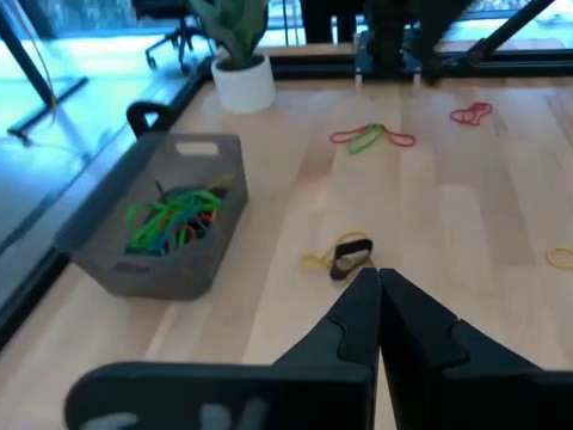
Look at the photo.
width of the dark grey translucent rectangular bin at pixel [172, 161] in scene (centimetres) ... 22
